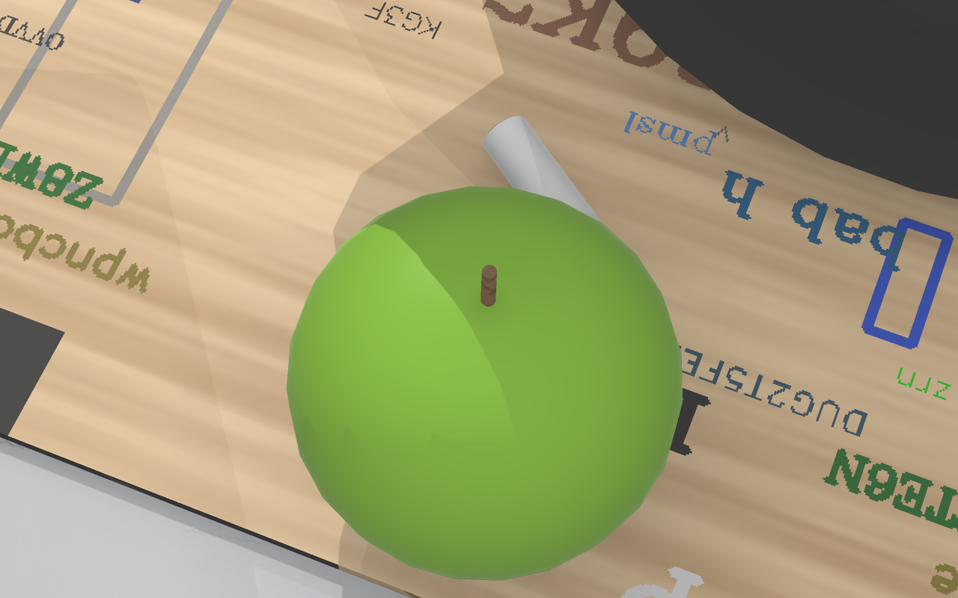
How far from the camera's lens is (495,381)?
33.5cm

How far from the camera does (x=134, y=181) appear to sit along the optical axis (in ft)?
1.395

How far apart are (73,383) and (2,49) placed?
0.083 metres

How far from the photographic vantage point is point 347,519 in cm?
35.9

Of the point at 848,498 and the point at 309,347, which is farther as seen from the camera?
the point at 848,498

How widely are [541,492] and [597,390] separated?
1.9 centimetres

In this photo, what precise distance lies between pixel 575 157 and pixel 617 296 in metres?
0.088

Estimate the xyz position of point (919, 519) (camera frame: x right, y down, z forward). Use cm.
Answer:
(8.6, 4.3, 39.4)

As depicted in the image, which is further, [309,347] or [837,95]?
[837,95]

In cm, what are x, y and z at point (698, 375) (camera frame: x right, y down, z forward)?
(4.4, 1.5, 40.7)

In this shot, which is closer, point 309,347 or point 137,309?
point 309,347

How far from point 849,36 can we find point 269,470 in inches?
6.07

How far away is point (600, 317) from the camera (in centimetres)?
34.3

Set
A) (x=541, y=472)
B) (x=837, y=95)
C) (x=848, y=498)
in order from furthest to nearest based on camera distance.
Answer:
(x=837, y=95) → (x=848, y=498) → (x=541, y=472)

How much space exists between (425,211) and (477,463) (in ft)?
0.156

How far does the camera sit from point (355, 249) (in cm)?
35.6

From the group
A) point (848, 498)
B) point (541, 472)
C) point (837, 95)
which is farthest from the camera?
point (837, 95)

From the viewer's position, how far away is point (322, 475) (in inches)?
13.92

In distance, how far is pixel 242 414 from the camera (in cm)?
40.2

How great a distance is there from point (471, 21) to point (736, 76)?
0.202 ft

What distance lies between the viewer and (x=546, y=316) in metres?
0.340

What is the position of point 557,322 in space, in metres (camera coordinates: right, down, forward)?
(0.013, 0.004, 0.340)

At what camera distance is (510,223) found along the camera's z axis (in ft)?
1.147
